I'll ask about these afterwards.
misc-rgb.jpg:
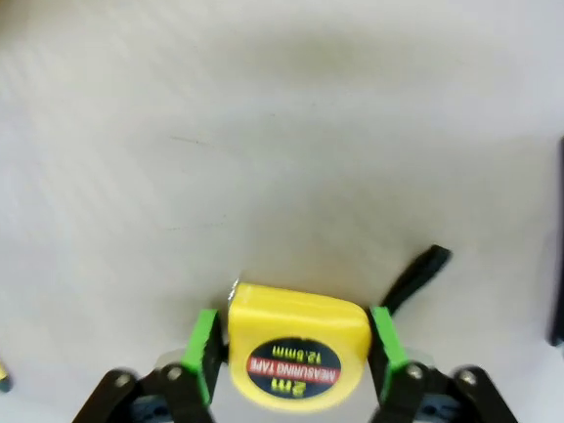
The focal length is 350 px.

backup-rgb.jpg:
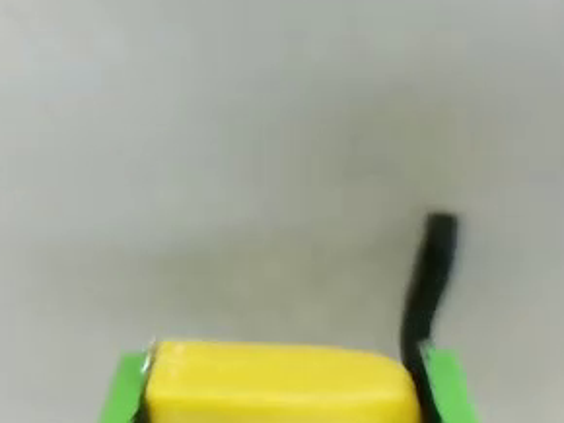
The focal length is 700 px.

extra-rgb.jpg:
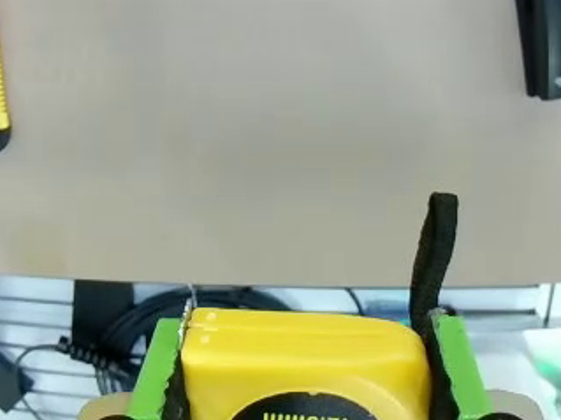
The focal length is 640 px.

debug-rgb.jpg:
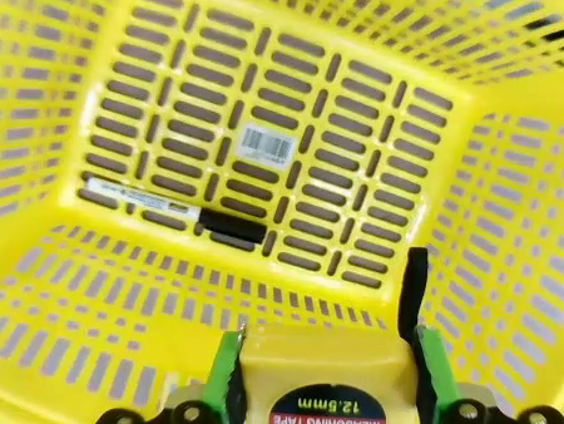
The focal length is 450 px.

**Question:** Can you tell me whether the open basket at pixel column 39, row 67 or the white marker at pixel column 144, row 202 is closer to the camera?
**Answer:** The open basket

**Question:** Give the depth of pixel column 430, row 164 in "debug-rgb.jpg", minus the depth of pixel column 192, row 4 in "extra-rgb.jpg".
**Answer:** -2.8 inches

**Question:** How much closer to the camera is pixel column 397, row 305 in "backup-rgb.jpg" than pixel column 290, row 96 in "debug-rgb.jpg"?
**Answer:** 4.3 inches

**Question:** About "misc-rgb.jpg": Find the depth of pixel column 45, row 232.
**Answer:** Roughly 5.7 inches

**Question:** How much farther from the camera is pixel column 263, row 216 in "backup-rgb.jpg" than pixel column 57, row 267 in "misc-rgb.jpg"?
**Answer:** 1.7 inches

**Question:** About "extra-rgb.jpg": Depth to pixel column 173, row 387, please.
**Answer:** Roughly 4.8 inches

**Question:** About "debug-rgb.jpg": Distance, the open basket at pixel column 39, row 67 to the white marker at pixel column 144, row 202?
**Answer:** Roughly 5.0 inches

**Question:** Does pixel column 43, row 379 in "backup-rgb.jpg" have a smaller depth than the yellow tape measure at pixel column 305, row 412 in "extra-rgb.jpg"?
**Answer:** No

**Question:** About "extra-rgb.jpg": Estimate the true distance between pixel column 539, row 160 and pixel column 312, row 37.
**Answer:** Roughly 7.4 inches

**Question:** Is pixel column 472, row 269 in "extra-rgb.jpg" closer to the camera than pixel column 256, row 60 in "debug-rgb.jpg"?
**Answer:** No

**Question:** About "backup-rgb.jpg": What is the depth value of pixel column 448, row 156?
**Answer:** Roughly 7.3 inches

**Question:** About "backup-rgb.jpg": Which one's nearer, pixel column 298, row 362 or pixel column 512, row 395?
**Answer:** Pixel column 298, row 362

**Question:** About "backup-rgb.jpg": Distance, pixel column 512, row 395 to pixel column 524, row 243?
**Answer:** Roughly 2.3 inches

